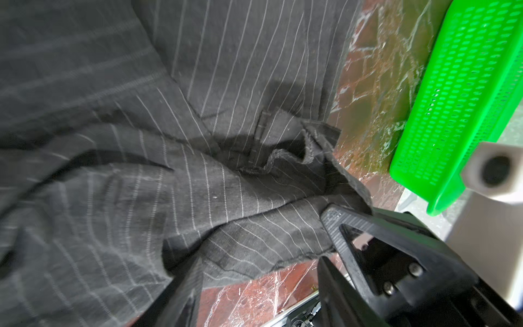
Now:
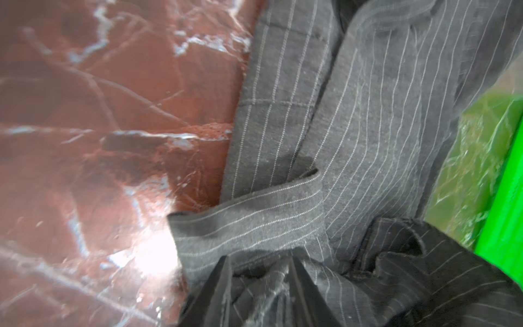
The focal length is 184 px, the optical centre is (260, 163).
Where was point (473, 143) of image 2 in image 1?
[392, 34]
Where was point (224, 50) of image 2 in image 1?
out of view
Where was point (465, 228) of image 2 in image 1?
[384, 136]
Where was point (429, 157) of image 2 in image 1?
[325, 20]
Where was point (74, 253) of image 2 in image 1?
out of view
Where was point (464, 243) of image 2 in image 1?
[383, 151]
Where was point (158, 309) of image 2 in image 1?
out of view
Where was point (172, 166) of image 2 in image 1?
out of view
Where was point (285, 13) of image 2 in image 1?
out of view
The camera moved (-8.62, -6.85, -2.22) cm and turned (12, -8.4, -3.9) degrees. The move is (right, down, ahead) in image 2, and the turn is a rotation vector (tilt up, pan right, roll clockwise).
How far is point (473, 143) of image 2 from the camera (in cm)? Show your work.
In image 1: (392, 34)
Lens distortion: small, but non-square pixels can throw off triangulation
Depth by eye ~ 26.2 cm
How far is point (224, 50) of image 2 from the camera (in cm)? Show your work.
In image 1: out of view, so can't triangulate
Depth by eye ~ 11.1 cm
